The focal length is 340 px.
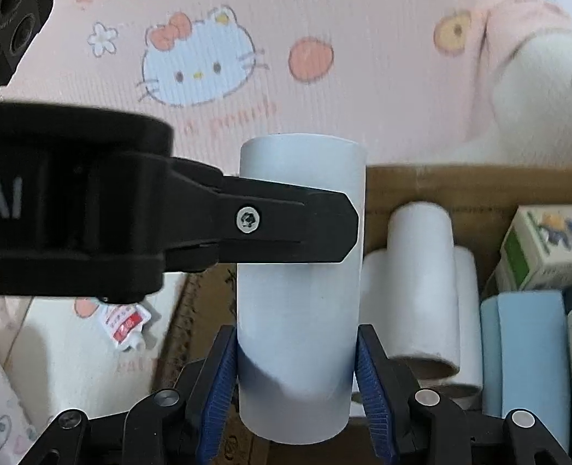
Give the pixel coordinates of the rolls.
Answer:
(423,281)

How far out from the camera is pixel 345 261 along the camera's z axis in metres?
0.096

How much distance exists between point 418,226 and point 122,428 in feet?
0.602

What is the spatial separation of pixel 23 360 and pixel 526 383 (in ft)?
2.067

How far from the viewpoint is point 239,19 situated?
0.395 meters

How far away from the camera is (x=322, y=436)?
100 mm

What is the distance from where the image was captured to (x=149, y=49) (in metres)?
0.397

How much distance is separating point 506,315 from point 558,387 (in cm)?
5.8

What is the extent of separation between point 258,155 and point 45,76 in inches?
19.62

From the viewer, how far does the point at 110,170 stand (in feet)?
0.145

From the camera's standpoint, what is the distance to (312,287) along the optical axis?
0.309 ft

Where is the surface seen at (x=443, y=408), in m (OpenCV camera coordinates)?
(0.037, 0.041, 0.064)

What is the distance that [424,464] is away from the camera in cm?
5.1

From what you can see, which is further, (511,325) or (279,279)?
(511,325)

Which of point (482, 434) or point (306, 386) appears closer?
point (482, 434)

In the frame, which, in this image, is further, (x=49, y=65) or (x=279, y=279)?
(x=49, y=65)

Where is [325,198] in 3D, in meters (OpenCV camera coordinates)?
(0.010, -0.008, 0.083)

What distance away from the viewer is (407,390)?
7.5 cm
